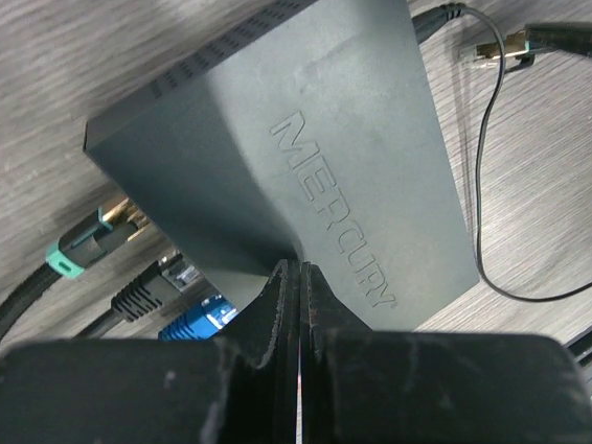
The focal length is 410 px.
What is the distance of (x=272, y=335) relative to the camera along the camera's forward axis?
0.081m

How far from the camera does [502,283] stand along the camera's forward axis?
26.5 centimetres

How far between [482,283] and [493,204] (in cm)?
6.1

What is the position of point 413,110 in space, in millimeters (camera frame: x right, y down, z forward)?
(40, -38, 138)

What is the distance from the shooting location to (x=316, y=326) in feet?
0.279

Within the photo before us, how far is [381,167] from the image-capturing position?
146 mm

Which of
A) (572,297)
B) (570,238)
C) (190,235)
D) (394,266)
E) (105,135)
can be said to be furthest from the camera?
(572,297)

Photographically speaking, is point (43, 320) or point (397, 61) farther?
point (43, 320)

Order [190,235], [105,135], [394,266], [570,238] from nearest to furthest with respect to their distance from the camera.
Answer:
[105,135] < [190,235] < [394,266] < [570,238]

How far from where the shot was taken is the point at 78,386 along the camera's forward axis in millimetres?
32

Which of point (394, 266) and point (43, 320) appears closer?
point (43, 320)

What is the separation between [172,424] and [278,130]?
0.336 ft

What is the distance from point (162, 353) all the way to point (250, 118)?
0.094 meters

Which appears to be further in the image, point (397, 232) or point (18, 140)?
point (397, 232)

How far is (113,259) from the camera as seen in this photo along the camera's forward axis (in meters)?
0.151

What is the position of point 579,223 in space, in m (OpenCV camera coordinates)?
(0.189, 0.001, 0.266)

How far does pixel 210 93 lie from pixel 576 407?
0.338ft

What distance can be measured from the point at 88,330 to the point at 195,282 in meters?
0.042

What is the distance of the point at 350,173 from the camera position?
0.466 feet

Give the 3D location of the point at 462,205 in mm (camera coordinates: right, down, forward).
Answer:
(87, -9, 211)

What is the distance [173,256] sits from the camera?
0.147 metres

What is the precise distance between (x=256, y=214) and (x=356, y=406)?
0.107m

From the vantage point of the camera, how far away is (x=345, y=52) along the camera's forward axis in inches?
4.68
